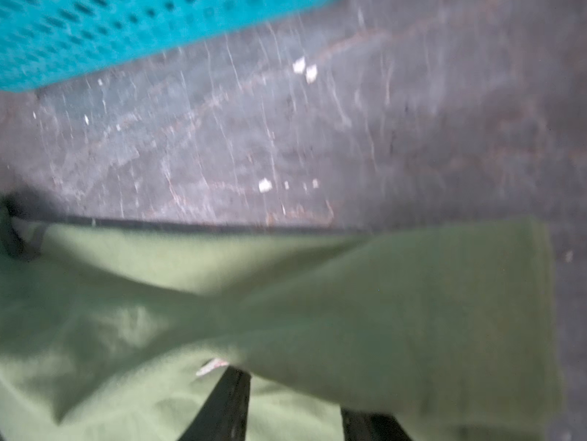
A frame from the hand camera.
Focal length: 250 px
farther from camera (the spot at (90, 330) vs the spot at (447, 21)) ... The spot at (90, 330).
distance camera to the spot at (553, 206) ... 7.8 cm.
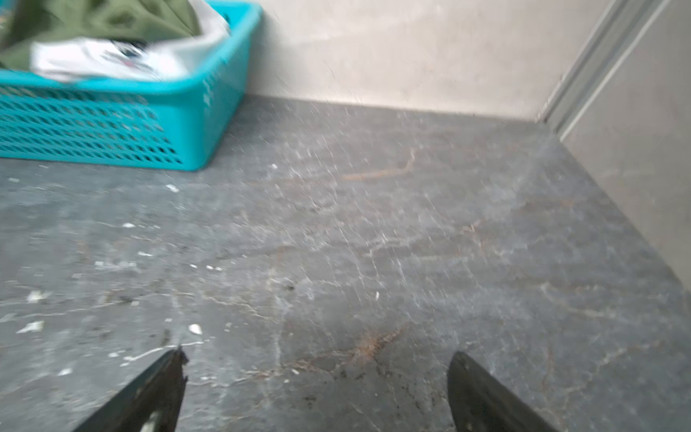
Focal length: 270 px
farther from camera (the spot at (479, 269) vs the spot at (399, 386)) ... The spot at (479, 269).
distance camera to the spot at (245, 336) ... 18.0 cm.
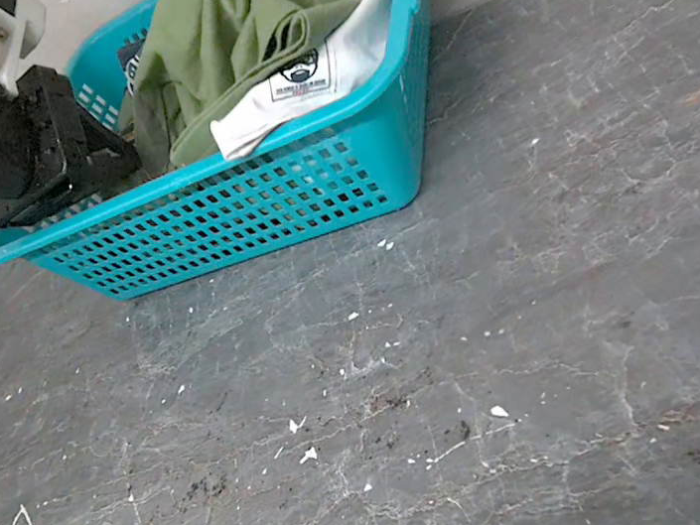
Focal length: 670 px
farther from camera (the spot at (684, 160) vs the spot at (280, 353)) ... The spot at (280, 353).
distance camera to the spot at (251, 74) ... 38.0 cm.
